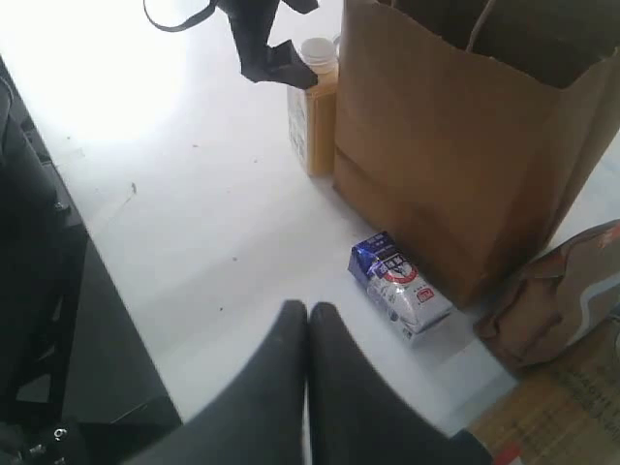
How far is pixel <75, 405> from where the picture was taken?
[A] 959 mm
[B] 238 mm
[C] 477 mm
[D] 118 mm
C

How far away does pixel <190, 114> sit from the point where this was shot?
[A] 355 mm
[B] 690 mm
B

How far back from the lens is pixel <280, 73>?
[A] 282 mm
[B] 456 mm
[C] 174 mm
B

In three-dimensional space, how far apart are pixel <190, 114> and pixel <508, 270>?
[A] 472 mm
[B] 230 mm
[C] 112 mm
[D] 55 mm
A

Work out how far pixel <48, 253> is from the camera's viewpoint.
[A] 984 mm
[B] 548 mm
B

Now determine: pixel <411, 422> or pixel <580, 274>, which is farther from the camera?
[A] pixel <580, 274>
[B] pixel <411, 422>
A

What's the length of the vector from pixel <280, 73> to pixel <411, 422>?
[A] 421 mm
[B] 717 mm
A

does pixel <508, 270> exceed 800 mm in distance from the camera
[A] No
[B] Yes
A

